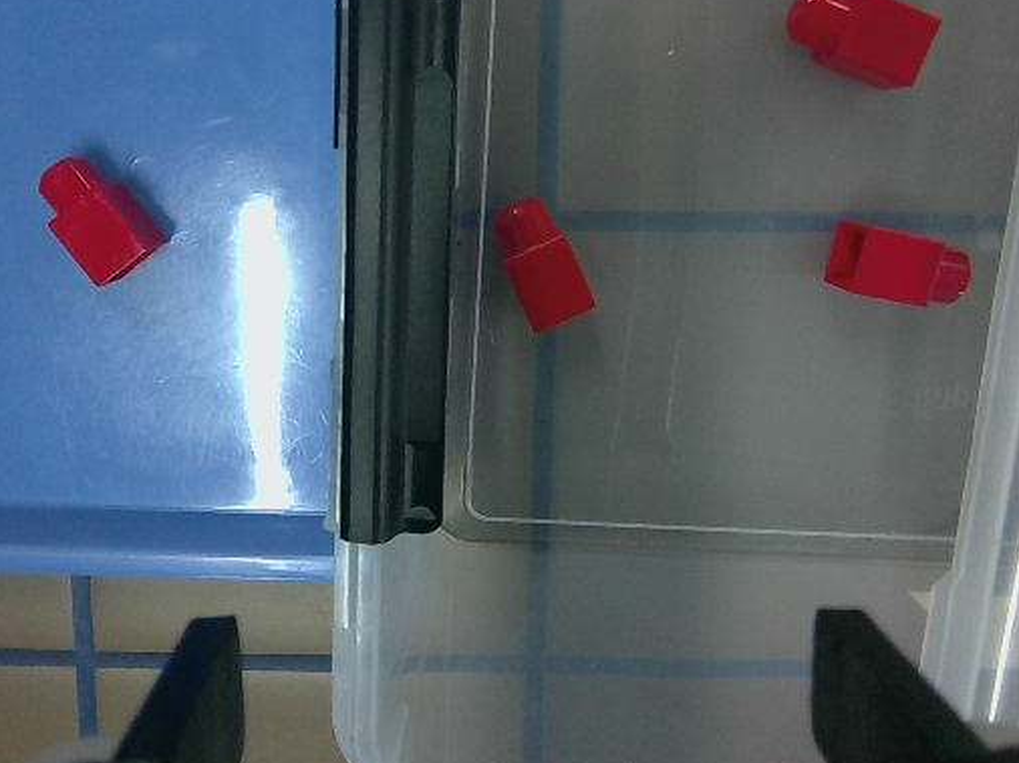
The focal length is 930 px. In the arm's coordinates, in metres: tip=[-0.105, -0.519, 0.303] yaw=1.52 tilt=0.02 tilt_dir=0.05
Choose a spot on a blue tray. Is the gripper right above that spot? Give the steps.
Blue tray: pixel (37, 11)
Spot straight below the gripper: (477, 335)
Gap right in the image ~ -0.204 m
Gap up in the image ~ 0.160 m
Image right, in the arm's axes = (cos(yaw), sin(yaw)) = (cos(1.52), sin(1.52)) = (0.051, 0.999)
Image up, in the arm's axes = (-sin(yaw), cos(yaw)) = (-0.999, 0.051)
Move = gap right * image right + gap up * image up = -0.204 * (0.051, 0.999) + 0.160 * (-0.999, 0.051) = (-0.170, -0.196) m
New position = tip + move = (-0.105, -0.519) + (-0.170, -0.196) = (-0.275, -0.715) m
Distance to move = sqrt((-0.170)**2 + (-0.196)**2) = 0.259 m
Lined up (within 0.02 m)? 0.259 >= 0.02, so no
